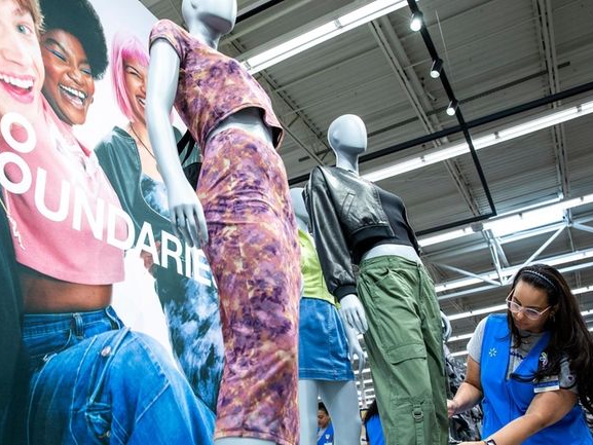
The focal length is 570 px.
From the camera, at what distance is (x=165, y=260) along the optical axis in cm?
311

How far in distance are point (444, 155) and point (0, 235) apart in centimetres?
676

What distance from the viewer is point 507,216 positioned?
10.1 metres

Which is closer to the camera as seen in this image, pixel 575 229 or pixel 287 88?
pixel 287 88

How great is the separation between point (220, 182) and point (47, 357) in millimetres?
1372

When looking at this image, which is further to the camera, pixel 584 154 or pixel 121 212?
pixel 584 154

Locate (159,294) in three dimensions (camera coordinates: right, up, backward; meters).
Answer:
(-0.72, -0.38, -2.95)

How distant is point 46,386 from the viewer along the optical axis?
2103mm

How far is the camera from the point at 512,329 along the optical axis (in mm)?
2102

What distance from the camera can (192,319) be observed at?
3192mm

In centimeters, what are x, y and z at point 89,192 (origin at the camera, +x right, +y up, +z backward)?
(-97, 14, -262)

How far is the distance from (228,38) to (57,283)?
4.76 m

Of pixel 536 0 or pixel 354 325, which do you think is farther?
pixel 536 0

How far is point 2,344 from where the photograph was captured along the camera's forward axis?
6.49 ft

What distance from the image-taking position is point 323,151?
29.3ft

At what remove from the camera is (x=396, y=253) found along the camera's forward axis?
203 centimetres

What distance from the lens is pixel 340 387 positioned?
2228 mm

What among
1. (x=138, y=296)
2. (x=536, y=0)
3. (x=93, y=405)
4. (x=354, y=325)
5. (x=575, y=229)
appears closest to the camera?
(x=354, y=325)

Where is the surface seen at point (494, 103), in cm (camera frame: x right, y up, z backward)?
(294, 177, -852)

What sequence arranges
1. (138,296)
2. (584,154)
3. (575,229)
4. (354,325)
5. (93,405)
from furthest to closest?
(575,229) > (584,154) > (138,296) > (93,405) > (354,325)

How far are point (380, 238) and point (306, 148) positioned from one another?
6583 mm

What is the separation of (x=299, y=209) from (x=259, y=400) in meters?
1.80

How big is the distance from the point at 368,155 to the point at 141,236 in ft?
19.5
